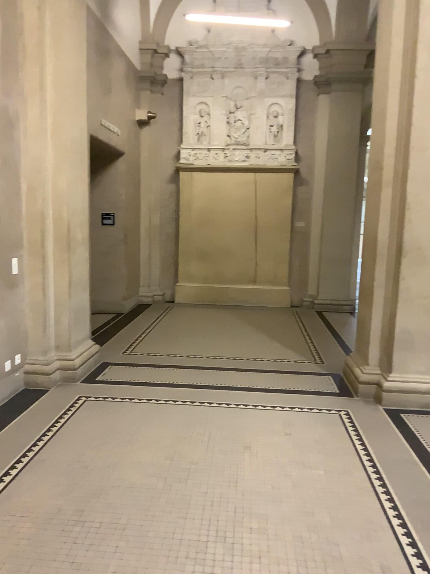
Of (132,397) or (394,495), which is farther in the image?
(132,397)

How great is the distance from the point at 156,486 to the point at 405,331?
2.60m

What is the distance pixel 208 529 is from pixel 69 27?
4452 mm

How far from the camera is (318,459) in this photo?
3.26 m

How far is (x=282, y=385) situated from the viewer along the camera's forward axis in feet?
15.5

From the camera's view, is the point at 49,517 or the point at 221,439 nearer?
the point at 49,517

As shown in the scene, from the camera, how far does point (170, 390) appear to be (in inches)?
176

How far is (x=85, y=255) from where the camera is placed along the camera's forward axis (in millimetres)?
4824

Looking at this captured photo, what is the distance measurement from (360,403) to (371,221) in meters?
1.66

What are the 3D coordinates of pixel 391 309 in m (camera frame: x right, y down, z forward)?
(1.61, 0.26, 4.30)

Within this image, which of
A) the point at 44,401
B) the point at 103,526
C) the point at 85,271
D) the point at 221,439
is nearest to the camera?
the point at 103,526

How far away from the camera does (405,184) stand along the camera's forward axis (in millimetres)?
4203

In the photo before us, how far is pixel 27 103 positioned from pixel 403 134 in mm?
3311

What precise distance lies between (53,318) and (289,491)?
9.45 feet

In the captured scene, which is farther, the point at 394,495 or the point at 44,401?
the point at 44,401

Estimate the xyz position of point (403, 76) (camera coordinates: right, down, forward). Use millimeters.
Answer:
(1609, -1738, 4051)

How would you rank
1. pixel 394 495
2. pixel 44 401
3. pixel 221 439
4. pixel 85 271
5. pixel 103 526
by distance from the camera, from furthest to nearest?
pixel 85 271 > pixel 44 401 > pixel 221 439 > pixel 394 495 > pixel 103 526

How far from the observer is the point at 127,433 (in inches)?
141

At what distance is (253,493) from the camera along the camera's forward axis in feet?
9.32

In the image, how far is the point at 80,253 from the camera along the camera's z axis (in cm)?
477

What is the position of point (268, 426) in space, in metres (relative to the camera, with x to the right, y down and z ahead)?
(0.43, 1.15, 3.78)

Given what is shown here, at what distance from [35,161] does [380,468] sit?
379 cm

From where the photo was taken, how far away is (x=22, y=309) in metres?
4.48
